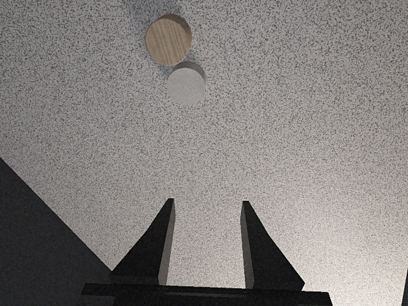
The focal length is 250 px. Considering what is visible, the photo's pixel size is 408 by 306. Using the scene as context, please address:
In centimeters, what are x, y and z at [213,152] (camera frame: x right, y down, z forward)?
(1.3, 0.0, 34.1)

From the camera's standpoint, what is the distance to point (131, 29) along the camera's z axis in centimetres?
25.8

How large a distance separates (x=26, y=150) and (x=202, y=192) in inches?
10.10

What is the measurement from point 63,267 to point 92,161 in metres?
2.316

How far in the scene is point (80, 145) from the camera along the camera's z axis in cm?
34.6

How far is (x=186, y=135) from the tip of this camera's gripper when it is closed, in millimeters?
188

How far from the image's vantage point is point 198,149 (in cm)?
34.0

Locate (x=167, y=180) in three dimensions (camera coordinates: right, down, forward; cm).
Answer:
(-5.3, 4.0, 37.4)

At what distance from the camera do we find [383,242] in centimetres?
43.0

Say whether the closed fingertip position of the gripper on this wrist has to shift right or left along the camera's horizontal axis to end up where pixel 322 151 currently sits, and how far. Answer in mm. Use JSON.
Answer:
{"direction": "right", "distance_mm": 153}

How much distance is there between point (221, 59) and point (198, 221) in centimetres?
26.5

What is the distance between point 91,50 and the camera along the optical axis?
0.893ft

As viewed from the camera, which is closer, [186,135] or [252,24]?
[252,24]

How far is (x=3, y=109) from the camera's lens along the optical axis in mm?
320

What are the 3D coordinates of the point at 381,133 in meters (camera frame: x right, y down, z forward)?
(0.217, -0.025, 0.311)

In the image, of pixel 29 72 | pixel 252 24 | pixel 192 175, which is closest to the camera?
pixel 252 24

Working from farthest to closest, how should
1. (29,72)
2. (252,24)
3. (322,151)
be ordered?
(322,151) > (29,72) > (252,24)

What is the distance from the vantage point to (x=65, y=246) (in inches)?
78.84

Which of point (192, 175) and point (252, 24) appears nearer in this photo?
point (252, 24)

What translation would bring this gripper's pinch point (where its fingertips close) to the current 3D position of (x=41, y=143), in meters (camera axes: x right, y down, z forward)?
(-0.224, -0.045, 0.198)

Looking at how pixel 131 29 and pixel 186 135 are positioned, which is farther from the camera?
pixel 186 135

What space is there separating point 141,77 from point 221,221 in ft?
0.854

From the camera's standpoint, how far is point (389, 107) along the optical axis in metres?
0.292

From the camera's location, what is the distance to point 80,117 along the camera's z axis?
32.1cm

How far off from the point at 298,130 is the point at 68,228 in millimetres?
2000

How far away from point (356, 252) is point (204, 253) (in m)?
0.269
